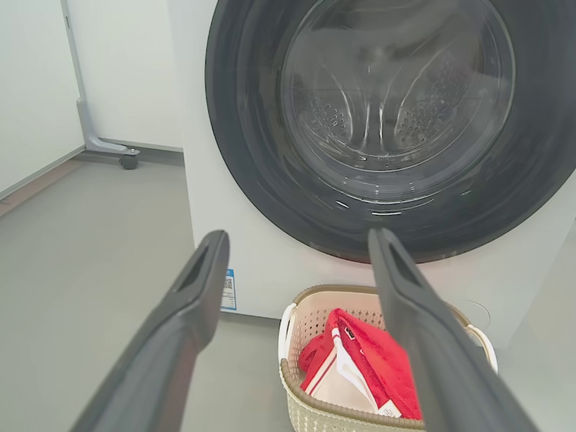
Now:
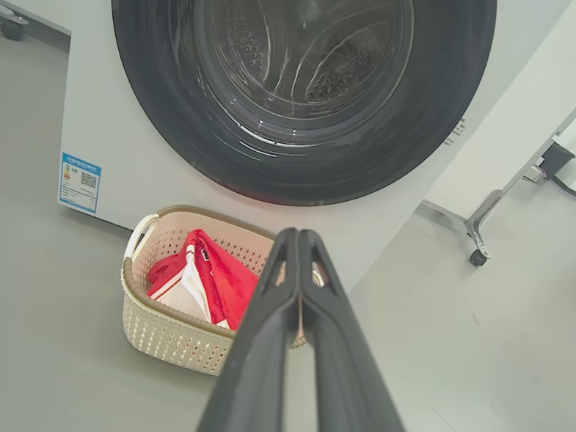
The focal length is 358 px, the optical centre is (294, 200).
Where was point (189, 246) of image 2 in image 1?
[333, 330]
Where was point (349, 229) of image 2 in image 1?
[495, 271]
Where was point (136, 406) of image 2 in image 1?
out of view
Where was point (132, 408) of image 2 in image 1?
out of view
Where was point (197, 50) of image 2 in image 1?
[289, 140]
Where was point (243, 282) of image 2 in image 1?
[396, 354]
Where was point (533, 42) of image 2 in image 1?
out of view
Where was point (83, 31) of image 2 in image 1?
[189, 156]
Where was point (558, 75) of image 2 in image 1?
out of view
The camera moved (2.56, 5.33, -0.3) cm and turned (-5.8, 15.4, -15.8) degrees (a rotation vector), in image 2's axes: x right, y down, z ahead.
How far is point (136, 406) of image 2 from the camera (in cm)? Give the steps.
Same point in image 1: out of view, so can't triangulate
Depth by eye: about 45.2 cm
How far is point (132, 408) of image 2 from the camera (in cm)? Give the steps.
Same point in image 1: out of view, so can't triangulate
Depth by eye: about 44.8 cm
